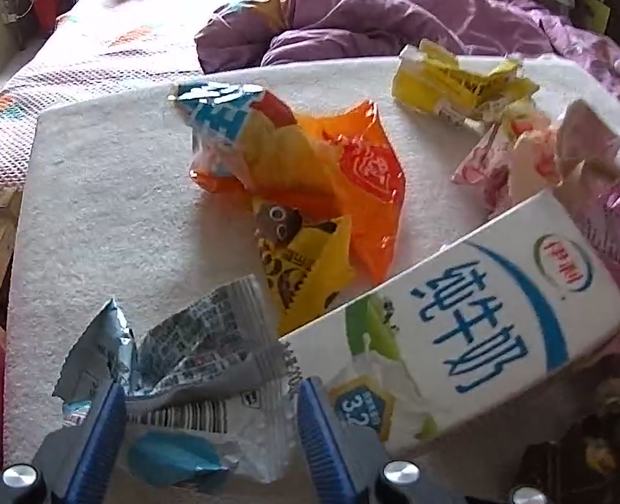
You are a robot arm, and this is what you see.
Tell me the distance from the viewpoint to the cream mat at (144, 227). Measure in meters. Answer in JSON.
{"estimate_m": 0.208}
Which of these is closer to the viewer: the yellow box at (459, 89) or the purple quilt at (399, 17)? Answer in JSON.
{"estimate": "yellow box"}
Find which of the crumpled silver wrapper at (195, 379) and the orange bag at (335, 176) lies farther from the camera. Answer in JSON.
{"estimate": "orange bag"}
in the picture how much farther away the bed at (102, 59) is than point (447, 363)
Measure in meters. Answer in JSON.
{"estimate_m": 0.874}
